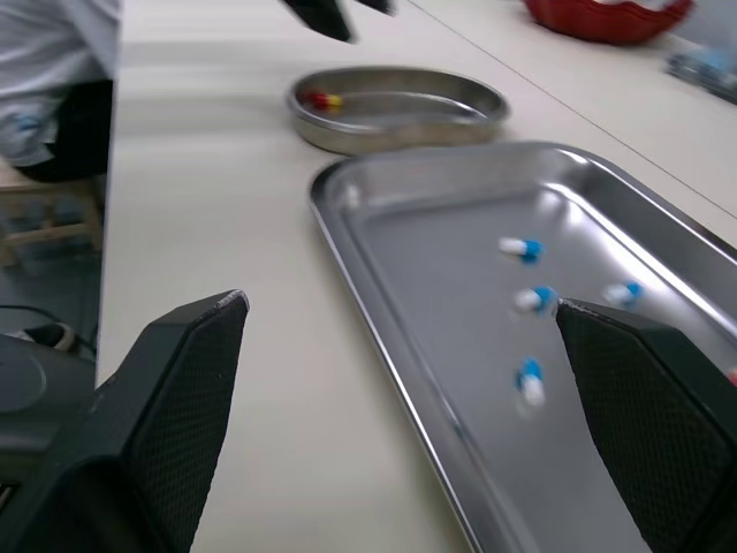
**Please report the distance between the lens and the point at (314,341).**
19.5 cm

**distance from camera to the point at (461,149)?**
28.2 cm

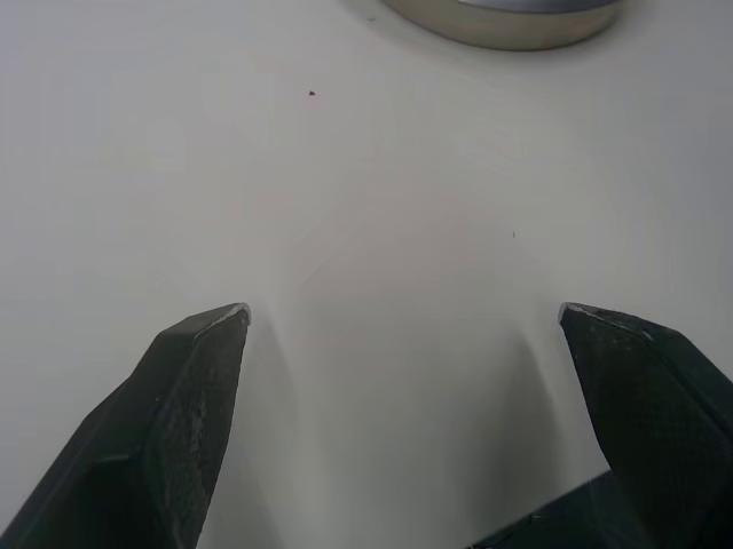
**Please report the distance between the lens and the point at (356,329).**
11.7 cm

**distance from camera to the point at (120,391)?**
6.2 cm

